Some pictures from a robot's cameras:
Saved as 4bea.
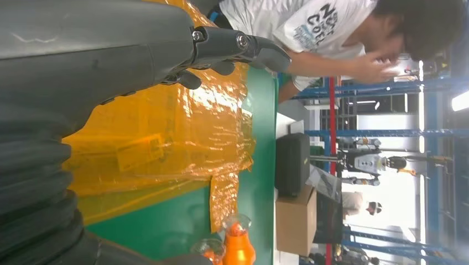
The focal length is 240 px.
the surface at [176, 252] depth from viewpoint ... 38.9 cm
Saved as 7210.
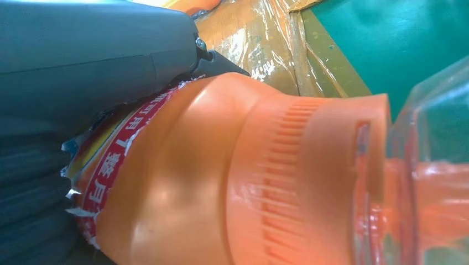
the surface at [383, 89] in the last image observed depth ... 15.2 cm
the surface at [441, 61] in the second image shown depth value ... 14.4 cm
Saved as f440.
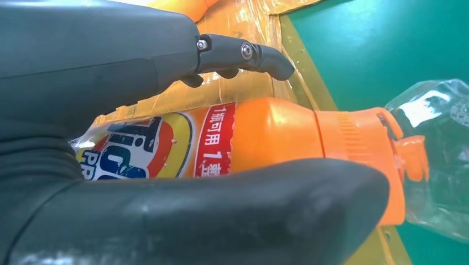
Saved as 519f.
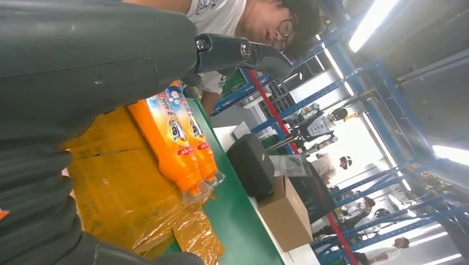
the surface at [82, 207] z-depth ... 29.5 cm
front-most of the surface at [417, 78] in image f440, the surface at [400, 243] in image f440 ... the surface at [400, 243] in image f440
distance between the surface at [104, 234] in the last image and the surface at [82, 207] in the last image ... 4.5 cm
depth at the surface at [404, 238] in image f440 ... 12.1 cm
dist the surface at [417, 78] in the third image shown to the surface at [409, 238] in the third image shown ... 11.7 cm
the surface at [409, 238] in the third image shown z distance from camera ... 12.0 cm
